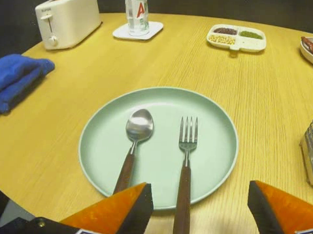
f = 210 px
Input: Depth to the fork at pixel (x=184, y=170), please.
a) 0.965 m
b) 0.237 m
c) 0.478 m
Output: b
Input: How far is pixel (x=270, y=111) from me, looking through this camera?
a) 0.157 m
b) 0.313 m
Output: b
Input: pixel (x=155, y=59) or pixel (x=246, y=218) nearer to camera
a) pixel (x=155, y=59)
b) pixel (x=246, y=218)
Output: b
